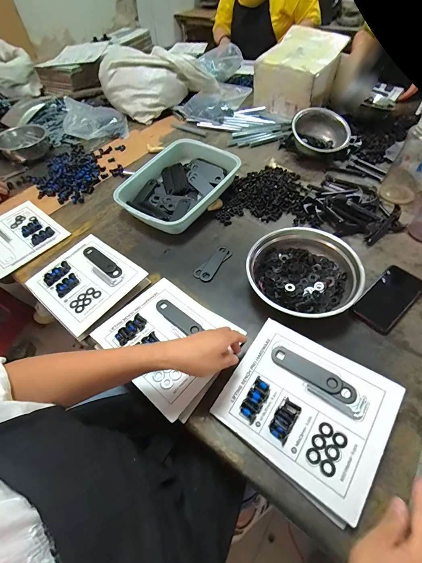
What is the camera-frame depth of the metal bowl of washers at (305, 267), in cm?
56.0
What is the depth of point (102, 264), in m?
0.62
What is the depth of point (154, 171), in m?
0.72
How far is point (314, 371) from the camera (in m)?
0.43
